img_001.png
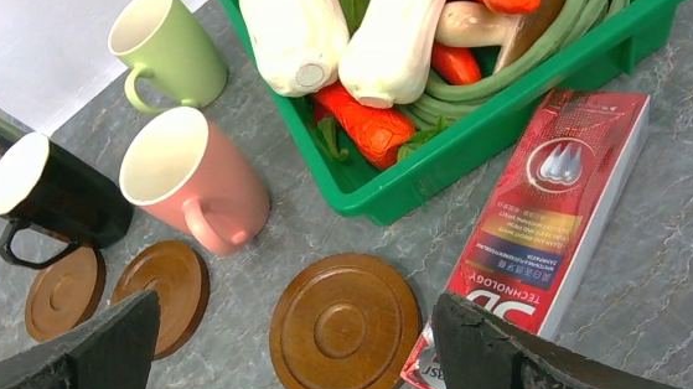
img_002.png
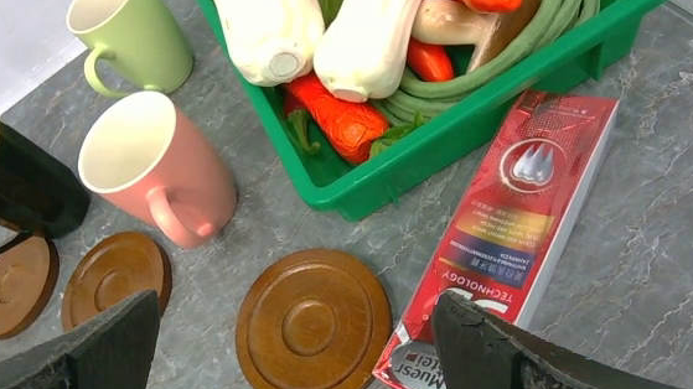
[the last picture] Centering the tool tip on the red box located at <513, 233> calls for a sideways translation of one hundred eighteen millimetres right.
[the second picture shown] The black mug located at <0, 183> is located three hundred fifty millimetres from the end effector's fingertips.
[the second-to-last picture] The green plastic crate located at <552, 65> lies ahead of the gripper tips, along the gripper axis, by one hundred sixty-eight millimetres.
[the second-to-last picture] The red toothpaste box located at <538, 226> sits one hundred seventy-five millimetres from the gripper's fingertips.
